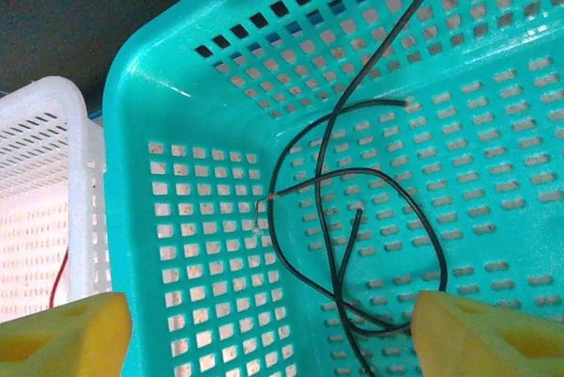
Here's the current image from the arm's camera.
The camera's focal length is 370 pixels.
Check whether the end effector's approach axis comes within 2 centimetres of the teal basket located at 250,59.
no
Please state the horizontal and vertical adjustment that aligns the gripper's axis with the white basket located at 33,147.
left: 18.4 centimetres, down: 3.5 centimetres
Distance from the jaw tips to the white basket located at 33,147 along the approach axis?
19.6 centimetres
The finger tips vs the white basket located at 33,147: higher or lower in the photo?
lower
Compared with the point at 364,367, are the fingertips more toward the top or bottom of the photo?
top
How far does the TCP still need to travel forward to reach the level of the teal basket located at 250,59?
12.1 centimetres
